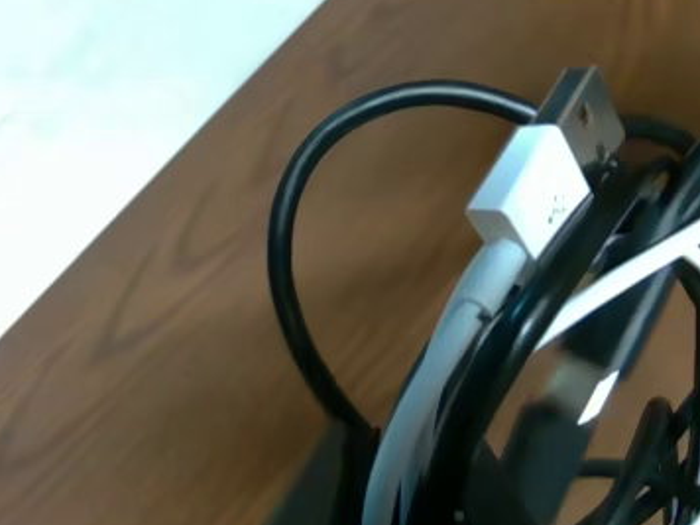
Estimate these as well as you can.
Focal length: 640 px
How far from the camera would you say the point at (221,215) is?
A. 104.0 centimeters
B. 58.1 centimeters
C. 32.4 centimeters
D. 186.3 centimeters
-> B. 58.1 centimeters
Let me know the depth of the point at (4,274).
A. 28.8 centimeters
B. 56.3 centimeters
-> B. 56.3 centimeters
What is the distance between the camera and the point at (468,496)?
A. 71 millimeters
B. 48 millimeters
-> A. 71 millimeters
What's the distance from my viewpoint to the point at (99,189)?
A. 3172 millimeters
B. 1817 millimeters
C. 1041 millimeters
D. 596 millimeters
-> D. 596 millimeters
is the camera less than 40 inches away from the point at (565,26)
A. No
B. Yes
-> B. Yes
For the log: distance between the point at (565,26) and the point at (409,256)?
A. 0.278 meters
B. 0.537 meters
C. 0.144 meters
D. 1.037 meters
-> A. 0.278 meters
